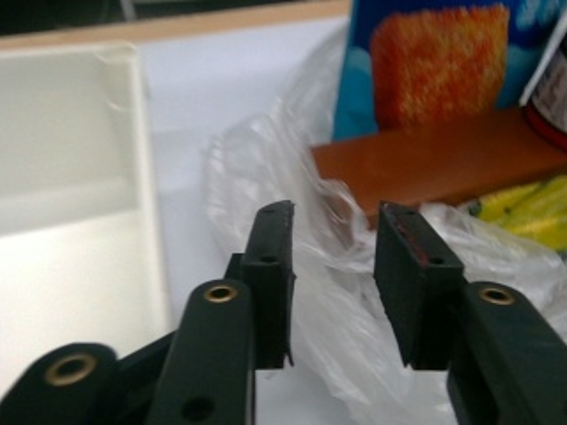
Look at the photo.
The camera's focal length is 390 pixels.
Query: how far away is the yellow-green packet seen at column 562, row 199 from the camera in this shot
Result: Approx. 0.172 m
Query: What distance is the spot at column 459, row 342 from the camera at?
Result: Approx. 0.068 m
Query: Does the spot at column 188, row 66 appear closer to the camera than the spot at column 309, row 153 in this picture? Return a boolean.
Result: False
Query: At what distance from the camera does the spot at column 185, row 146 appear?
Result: Approx. 0.260 m
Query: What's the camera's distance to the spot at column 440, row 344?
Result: Approx. 0.073 m
